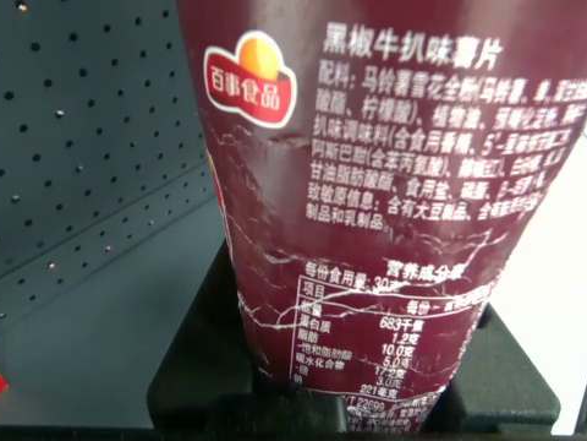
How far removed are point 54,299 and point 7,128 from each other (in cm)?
15.9

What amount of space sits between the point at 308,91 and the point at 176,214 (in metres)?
0.39

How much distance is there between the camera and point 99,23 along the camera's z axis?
0.853 ft

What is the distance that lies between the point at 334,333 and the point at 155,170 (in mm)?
331

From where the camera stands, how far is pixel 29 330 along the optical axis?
12.70 inches

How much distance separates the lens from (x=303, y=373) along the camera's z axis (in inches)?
2.81

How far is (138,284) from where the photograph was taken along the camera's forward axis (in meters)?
0.37

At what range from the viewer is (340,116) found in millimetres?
45

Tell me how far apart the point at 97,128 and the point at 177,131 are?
0.250 ft

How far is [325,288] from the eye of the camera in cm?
6.0

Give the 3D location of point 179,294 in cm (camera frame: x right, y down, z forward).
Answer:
(-10.9, 7.0, 37.8)

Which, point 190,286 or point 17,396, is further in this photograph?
point 190,286

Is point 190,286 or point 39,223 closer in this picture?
point 39,223

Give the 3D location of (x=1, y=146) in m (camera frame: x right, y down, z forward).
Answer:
(-0.186, -0.047, 0.253)

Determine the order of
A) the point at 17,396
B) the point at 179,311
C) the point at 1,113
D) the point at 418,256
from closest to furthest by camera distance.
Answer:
1. the point at 418,256
2. the point at 1,113
3. the point at 17,396
4. the point at 179,311

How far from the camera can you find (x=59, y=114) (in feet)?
0.90

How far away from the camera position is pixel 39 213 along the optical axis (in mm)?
295

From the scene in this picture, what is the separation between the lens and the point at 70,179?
302 mm

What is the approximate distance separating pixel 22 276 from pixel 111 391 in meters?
0.11

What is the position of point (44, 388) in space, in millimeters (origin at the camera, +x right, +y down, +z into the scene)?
(-188, 127, 298)

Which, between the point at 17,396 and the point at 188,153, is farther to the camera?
the point at 188,153

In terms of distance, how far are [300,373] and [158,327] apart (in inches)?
12.41

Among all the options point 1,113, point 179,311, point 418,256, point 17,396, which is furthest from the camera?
point 179,311
